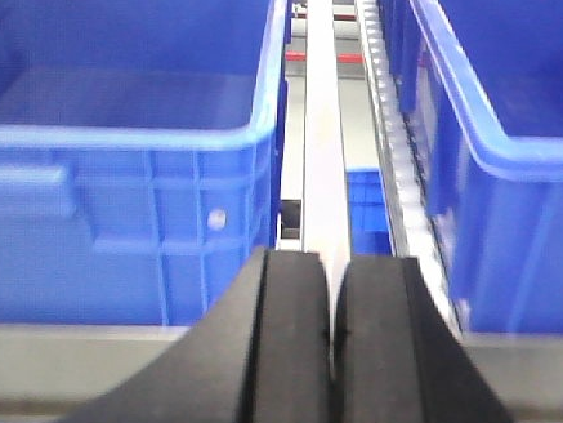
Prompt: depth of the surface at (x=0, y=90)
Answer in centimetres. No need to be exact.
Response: 69cm or so.

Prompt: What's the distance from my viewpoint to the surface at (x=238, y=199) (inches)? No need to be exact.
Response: I'd say 14in.

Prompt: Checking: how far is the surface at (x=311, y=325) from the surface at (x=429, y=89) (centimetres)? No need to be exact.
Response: Straight line: 50cm.

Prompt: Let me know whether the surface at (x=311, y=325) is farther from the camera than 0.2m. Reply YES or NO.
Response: NO

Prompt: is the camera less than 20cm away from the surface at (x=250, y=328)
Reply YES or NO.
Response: YES

